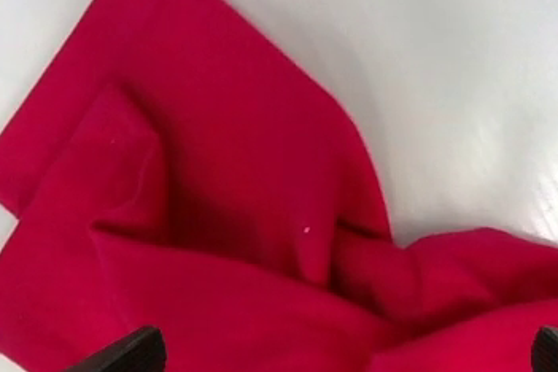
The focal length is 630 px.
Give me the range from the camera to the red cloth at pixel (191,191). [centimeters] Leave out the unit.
24.1
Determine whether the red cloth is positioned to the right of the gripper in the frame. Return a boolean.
false
